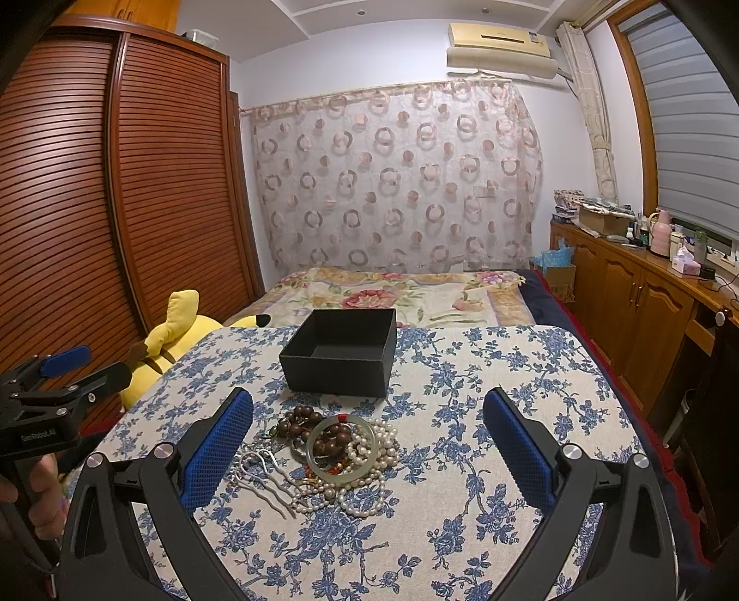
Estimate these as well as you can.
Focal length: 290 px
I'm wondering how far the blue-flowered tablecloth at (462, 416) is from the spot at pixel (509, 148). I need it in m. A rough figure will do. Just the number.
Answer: 2.17
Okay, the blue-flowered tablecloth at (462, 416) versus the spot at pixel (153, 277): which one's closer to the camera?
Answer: blue-flowered tablecloth at (462, 416)
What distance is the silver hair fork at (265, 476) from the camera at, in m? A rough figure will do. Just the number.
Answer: 0.24
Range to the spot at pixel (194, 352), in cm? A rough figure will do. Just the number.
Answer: 47
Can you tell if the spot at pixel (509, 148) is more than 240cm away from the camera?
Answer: No
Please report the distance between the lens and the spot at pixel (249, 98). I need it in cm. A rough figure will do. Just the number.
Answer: 184
